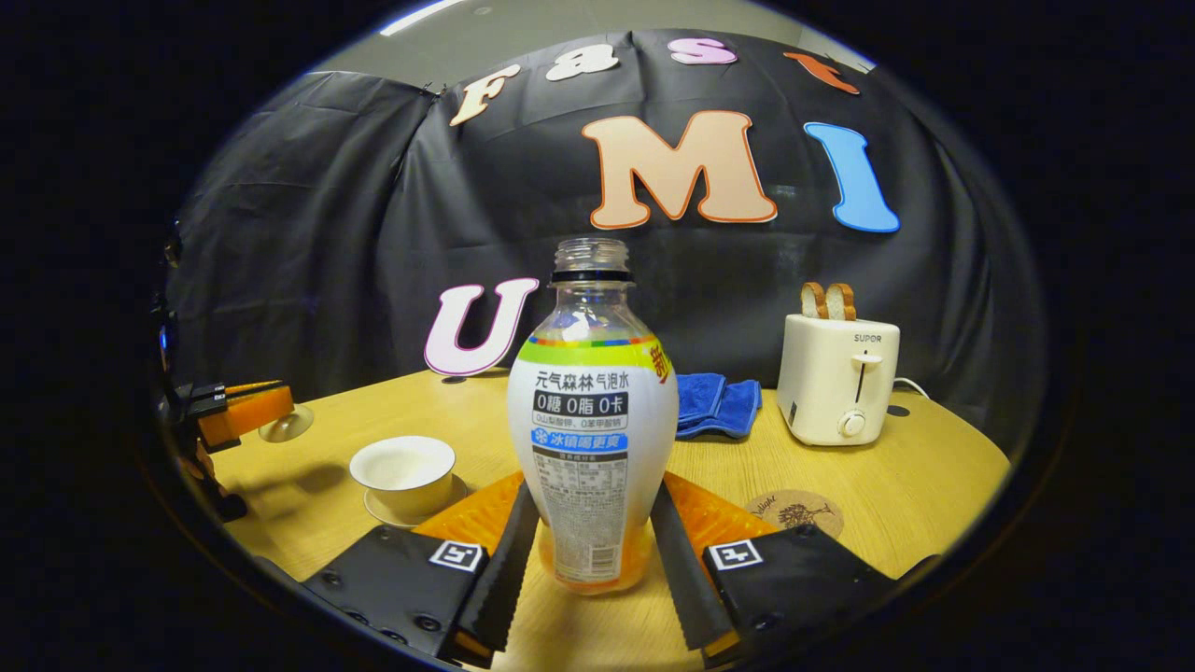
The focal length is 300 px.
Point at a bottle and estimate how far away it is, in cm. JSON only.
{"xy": [591, 388], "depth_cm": 8.3}
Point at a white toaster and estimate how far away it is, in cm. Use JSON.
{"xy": [840, 351], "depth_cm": 24.6}
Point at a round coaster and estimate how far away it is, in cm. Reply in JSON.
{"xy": [786, 507], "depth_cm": 18.6}
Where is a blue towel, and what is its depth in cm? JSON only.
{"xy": [740, 402], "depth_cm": 43.8}
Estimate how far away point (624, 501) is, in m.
0.093
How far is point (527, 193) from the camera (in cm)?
65.8
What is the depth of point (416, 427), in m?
0.369
